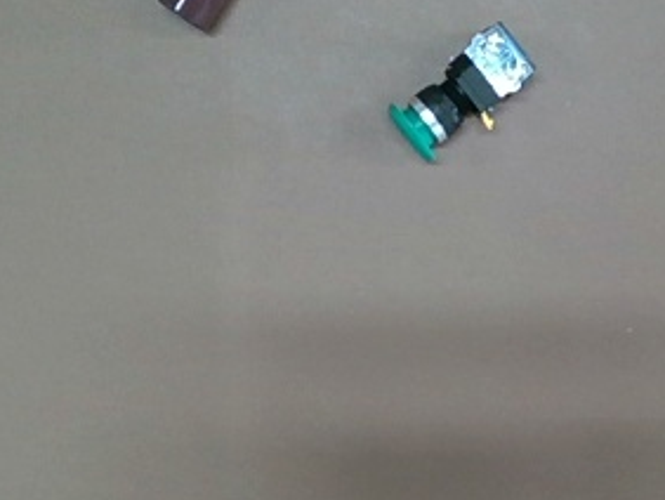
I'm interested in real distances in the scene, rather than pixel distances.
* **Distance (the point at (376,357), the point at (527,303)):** 4 inches
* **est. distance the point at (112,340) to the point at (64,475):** 4 inches
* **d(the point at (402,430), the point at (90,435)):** 7 inches
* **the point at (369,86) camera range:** 21 inches
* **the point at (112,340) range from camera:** 22 inches
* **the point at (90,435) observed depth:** 22 inches
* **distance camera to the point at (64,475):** 22 inches
